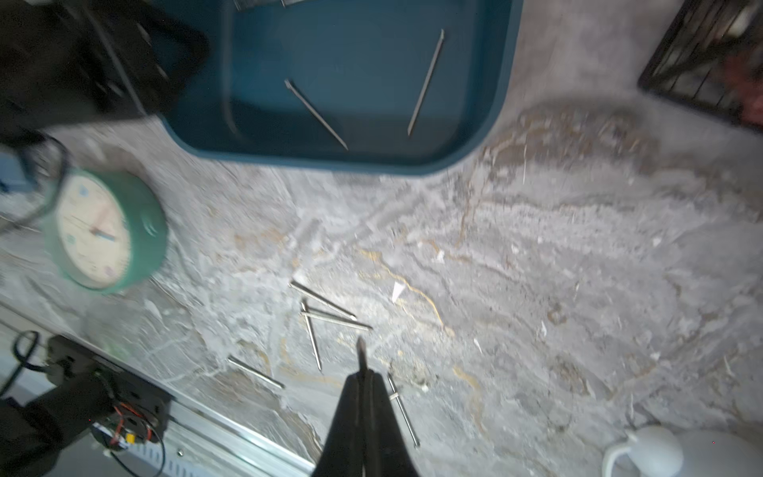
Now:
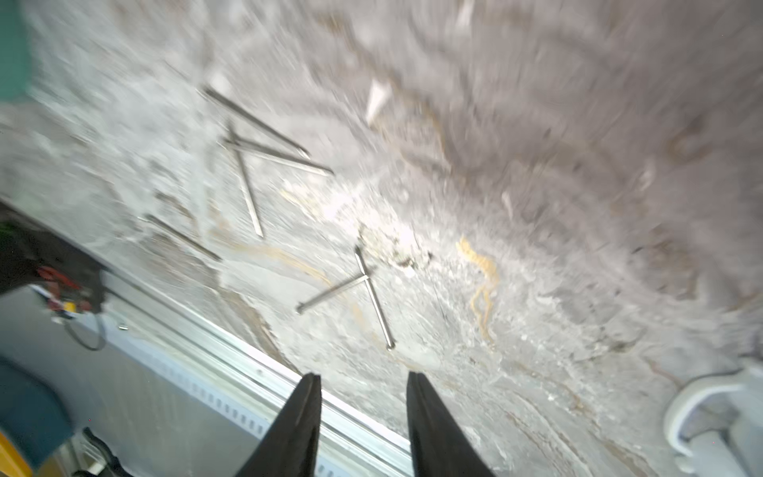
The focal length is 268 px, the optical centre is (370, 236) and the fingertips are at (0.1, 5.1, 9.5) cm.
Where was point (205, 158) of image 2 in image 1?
[283, 318]
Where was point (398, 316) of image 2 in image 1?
[420, 421]
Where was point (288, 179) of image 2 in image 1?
[342, 332]
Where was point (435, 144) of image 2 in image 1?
[433, 313]
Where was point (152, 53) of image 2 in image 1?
[256, 261]
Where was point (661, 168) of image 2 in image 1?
[548, 326]
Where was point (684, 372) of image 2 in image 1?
[600, 442]
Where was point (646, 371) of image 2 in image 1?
[581, 444]
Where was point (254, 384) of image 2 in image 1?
out of view
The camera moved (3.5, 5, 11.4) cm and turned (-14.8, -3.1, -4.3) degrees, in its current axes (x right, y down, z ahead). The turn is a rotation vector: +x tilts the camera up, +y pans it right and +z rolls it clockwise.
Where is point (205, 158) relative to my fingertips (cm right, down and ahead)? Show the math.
In image 1: (283, 318)
Lens distortion: small
Corrected for the turn = (283, 318) rotated by (14.8, 3.1, 4.3) degrees = (299, 240)
Shift in x = 299 - 205 = 94 px
Pixels from centre = 299 - 370 = -71 px
Depth = (focal length * move right - pixels from centre * move ahead) / shift = (268 * 3.5 - (-71) * 11.4) / 94 = (938 - (-809.4)) / 94 = 1747.4 / 94 = 18.6 cm
Right of the camera ≈ -11.5 cm
Down from the camera ≈ -5.1 cm
Offset = (right, down, depth) - fingertips = (-11.5, -5.1, 18.6) - (0.1, 5.1, 9.5) = (-11.6, -10.2, 9.1) cm
Between the fingers? no
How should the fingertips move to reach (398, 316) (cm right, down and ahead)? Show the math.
In image 1: (420, 421)
Lens distortion: small, but non-square pixels can throw off triangulation
Estimated depth ≈ 18.6 cm
Right of the camera ≈ 2.0 cm
Down from the camera ≈ 5.2 cm
Offset = (right, down, depth) - fingertips = (2.0, 5.2, 18.6) - (0.1, 5.1, 9.5) = (1.9, 0.1, 9.1) cm
Between the fingers? no
